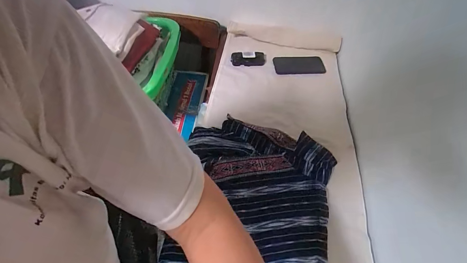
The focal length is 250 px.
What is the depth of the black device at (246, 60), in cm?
79.8
